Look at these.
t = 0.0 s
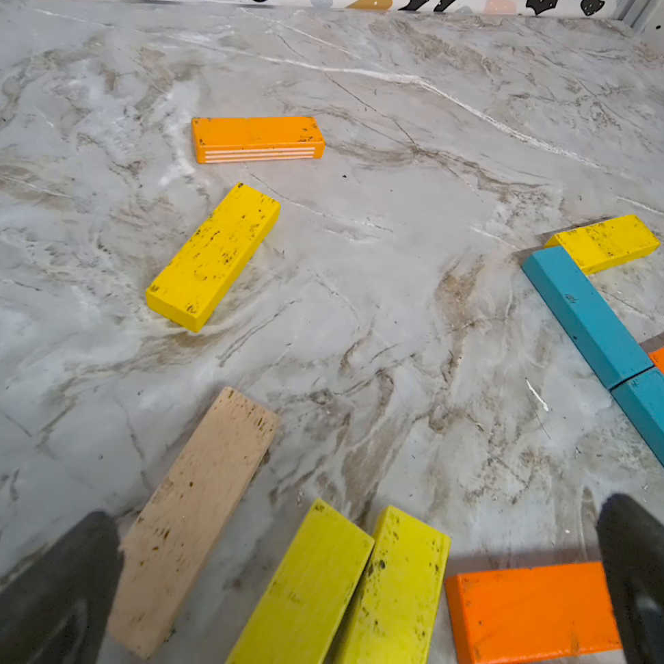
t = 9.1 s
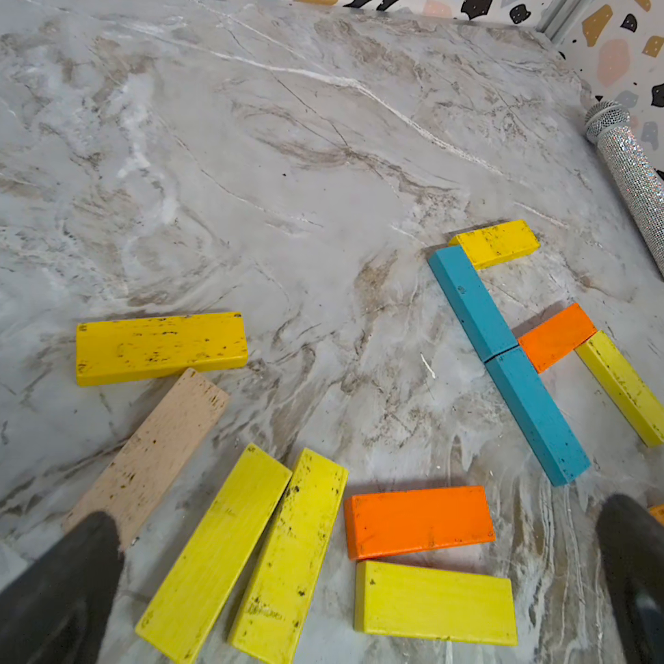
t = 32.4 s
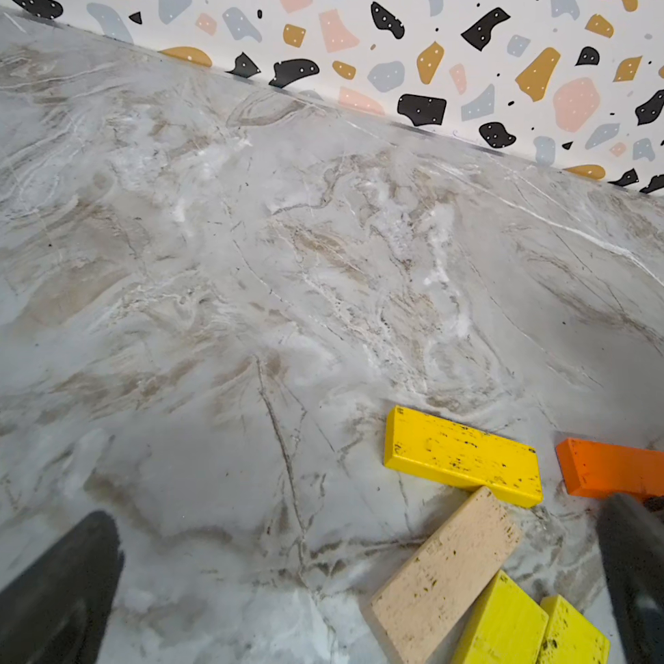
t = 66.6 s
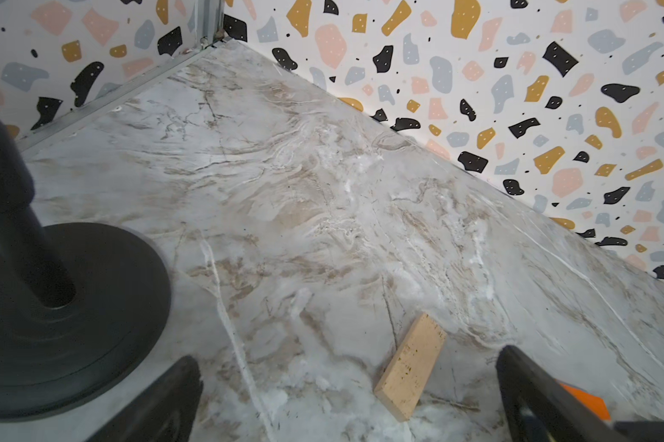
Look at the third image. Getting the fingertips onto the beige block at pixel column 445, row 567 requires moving 49 millimetres to the right, 129 millimetres down and 73 millimetres forward.
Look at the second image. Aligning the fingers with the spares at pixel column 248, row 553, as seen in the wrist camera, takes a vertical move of 129 millimetres down.
